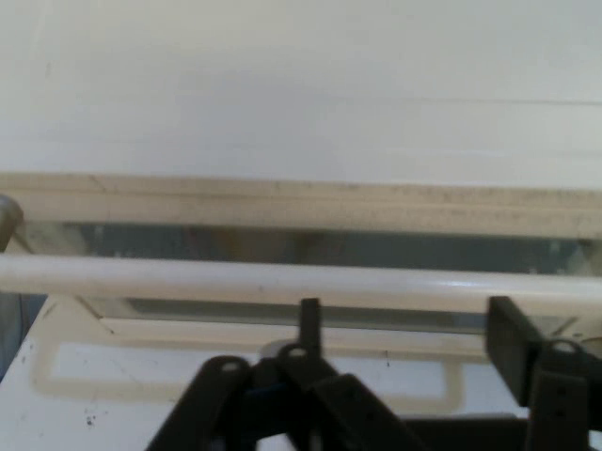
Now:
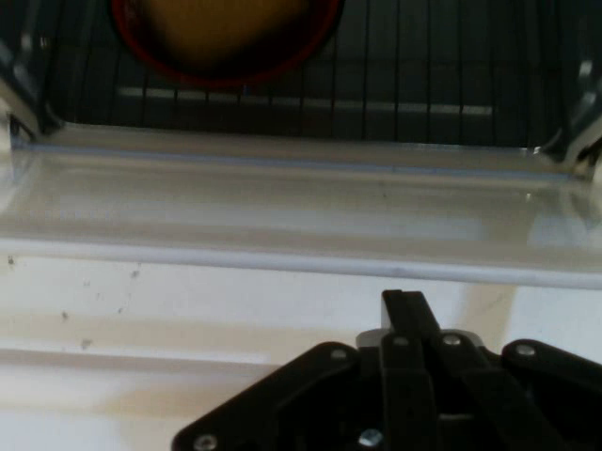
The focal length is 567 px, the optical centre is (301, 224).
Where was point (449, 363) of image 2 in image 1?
on the gripper
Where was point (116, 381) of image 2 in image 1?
out of view
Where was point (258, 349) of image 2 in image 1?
out of view
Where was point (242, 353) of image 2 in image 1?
out of view
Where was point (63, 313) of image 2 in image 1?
out of view
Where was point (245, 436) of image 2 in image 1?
on the gripper
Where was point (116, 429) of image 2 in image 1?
out of view
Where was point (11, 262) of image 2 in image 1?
[91, 421]
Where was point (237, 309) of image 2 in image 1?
out of view
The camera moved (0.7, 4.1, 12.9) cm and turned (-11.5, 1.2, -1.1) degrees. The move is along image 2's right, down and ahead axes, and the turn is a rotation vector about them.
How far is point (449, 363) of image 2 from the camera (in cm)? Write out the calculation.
Same point in image 1: it moves with the camera, so can't triangulate
Depth by eye ≈ 12.5 cm
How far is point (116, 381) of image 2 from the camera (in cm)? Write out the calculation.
Same point in image 1: out of view, so can't triangulate
Depth by eye ≈ 40.1 cm
